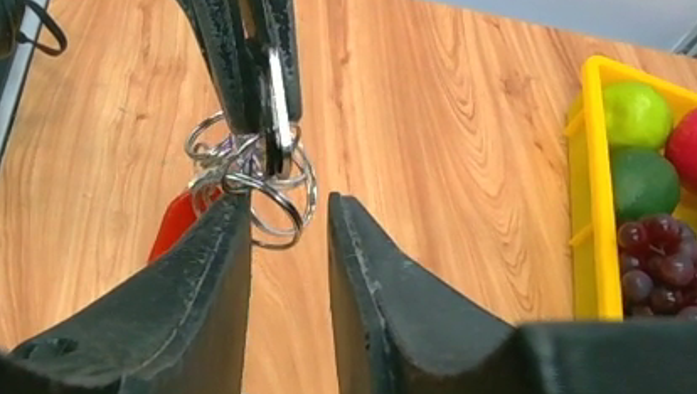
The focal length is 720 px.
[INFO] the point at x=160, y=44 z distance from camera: 58.1 centimetres
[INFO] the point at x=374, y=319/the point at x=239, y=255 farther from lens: The point at x=239, y=255
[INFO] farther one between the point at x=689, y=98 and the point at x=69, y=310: The point at x=689, y=98
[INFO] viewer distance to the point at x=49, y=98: 51.3 centimetres
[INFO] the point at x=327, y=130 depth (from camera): 58.7 centimetres
